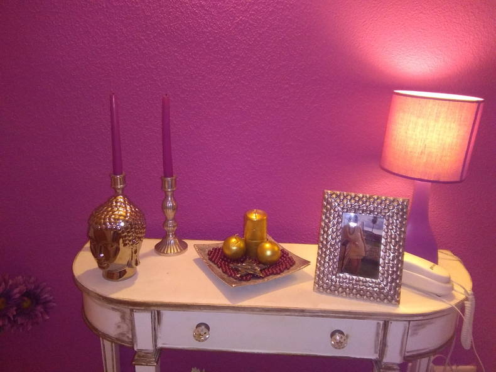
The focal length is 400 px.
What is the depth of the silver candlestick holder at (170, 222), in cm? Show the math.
Edges: (171, 177), (171, 256)
Real size ≈ 21.4 cm
Size in the image = 256 − 177 = 79 px
Distance = focal length × real size ÷ size in the image = 400 × 21.4 ÷ 79 = 108.4 cm
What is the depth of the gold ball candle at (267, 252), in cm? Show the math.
Edges: (256, 252), (281, 252)
Real size ≈ 6.4 cm
Size in the image = 281 − 256 = 25 px
Distance = focal length × real size ÷ size in the image = 400 × 6.4 ÷ 25 = 102.4 cm
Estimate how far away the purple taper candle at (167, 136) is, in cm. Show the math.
Edges: (165, 95), (168, 177)
Real size ≈ 21.1 cm
Size in the image = √((168 − 165)² + (177 − 95)²) = 82 px
Distance = focal length × real size ÷ size in the image = 400 × 21.1 ÷ 82 = 102.9 cm
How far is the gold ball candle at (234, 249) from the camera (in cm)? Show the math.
Edges: (235, 235), (235, 260)
Real size ≈ 6.9 cm
Size in the image = 260 − 235 = 25 px
Distance = focal length × real size ÷ size in the image = 400 × 6.9 ÷ 25 = 110.4 cm
